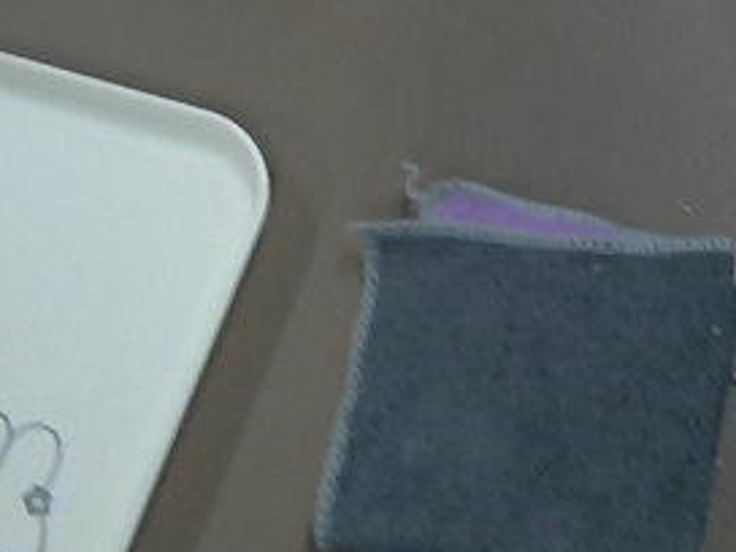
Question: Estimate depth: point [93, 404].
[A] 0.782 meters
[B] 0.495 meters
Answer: B

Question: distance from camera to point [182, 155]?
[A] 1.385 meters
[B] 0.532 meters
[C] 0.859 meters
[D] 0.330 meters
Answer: B

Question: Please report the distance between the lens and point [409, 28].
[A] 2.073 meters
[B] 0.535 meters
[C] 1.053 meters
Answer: B

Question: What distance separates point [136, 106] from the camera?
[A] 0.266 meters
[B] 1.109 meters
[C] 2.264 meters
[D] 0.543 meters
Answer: D

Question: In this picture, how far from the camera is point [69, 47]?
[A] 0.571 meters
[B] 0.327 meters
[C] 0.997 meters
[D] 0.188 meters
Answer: A

